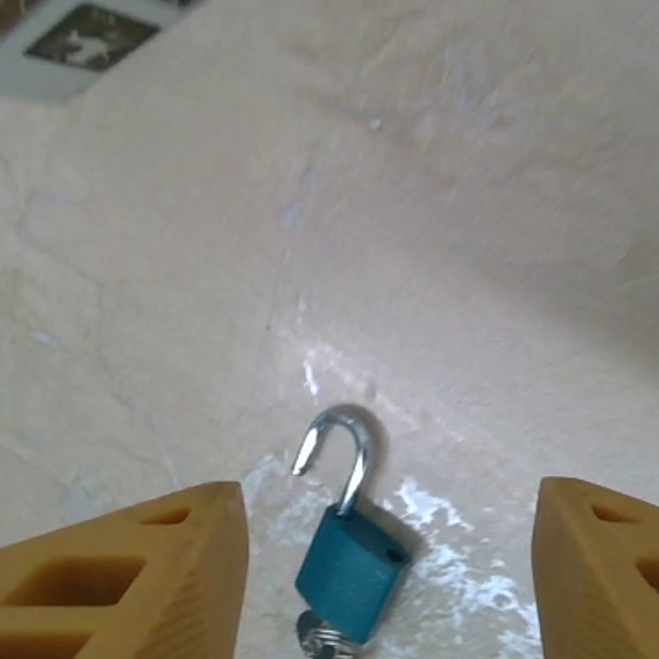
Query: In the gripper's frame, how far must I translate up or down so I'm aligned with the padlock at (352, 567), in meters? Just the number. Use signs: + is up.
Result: -0.070
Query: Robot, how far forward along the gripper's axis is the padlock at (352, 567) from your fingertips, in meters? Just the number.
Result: 0.049
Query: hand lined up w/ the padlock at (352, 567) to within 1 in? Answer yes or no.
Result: No
